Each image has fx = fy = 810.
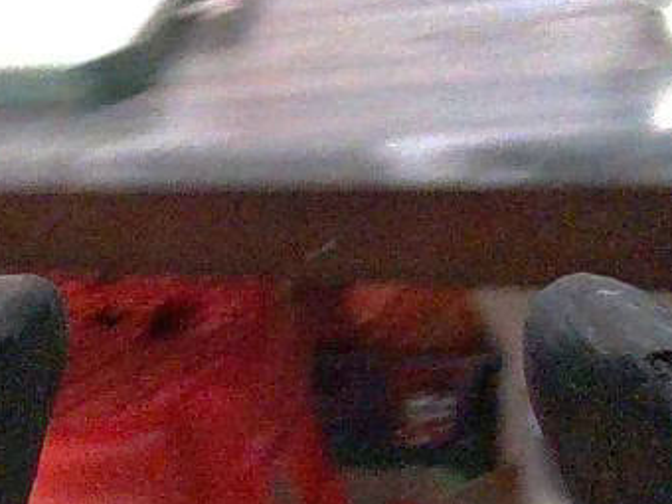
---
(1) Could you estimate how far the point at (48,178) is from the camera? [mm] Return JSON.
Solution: {"answer_mm": 358}
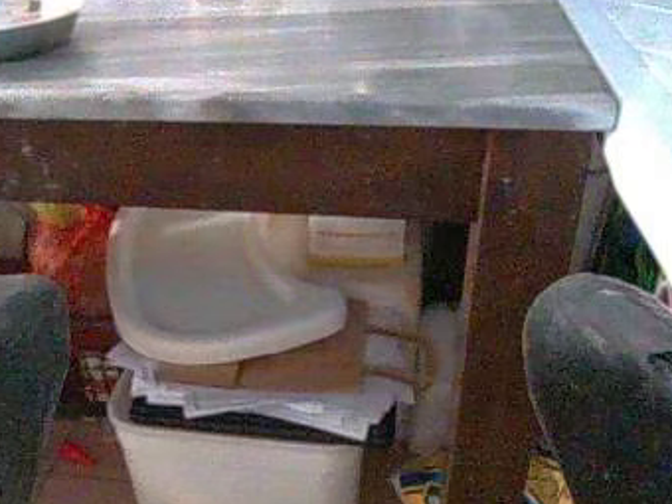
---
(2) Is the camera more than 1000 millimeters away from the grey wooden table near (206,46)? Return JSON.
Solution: {"answer": false}
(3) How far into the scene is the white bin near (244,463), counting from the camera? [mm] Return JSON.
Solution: {"answer_mm": 968}
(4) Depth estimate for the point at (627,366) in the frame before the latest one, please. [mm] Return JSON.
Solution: {"answer_mm": 80}
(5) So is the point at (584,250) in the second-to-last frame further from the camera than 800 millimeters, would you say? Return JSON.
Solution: {"answer": false}
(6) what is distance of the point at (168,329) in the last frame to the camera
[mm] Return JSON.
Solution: {"answer_mm": 996}
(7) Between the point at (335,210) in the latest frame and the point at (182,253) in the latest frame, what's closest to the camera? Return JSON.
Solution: {"answer": "point at (335,210) in the latest frame"}
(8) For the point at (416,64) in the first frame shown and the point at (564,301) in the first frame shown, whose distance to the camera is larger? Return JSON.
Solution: {"answer": "point at (416,64) in the first frame shown"}
